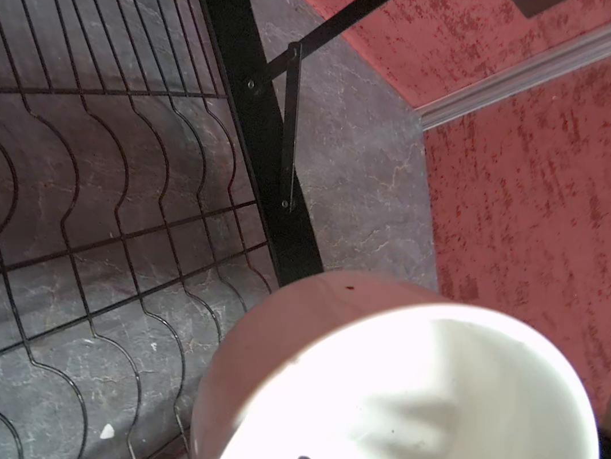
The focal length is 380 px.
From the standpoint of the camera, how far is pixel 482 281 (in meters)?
0.75

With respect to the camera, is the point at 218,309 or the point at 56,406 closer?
the point at 56,406

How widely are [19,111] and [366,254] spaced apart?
0.43 m

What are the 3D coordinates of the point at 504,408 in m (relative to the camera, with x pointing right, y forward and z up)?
(0.061, 0.130, -0.053)

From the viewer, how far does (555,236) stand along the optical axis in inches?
27.74

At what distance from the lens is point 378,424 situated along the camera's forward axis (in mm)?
140

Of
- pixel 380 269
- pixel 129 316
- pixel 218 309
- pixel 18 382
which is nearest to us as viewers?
pixel 18 382

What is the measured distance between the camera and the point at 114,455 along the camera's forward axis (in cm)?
22.0

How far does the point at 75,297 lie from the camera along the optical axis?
8.64 inches

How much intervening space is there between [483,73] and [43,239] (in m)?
0.78

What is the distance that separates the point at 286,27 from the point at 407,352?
44.8 centimetres

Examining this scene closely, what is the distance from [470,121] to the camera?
2.703ft

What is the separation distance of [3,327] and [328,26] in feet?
0.88

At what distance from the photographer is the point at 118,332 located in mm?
238

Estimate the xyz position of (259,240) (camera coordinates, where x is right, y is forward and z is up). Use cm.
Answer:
(-4.7, 37.4, -1.0)

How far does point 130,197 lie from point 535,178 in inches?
27.43

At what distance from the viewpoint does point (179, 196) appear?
0.993ft

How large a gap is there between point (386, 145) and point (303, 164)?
0.779 ft

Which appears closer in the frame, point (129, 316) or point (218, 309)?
point (129, 316)

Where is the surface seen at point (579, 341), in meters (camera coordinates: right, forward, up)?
(0.406, 0.654, -0.163)

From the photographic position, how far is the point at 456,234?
0.79 meters

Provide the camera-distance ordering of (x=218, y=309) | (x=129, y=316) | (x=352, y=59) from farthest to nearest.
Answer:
(x=352, y=59) → (x=218, y=309) → (x=129, y=316)

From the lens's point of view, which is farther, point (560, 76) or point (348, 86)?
point (560, 76)
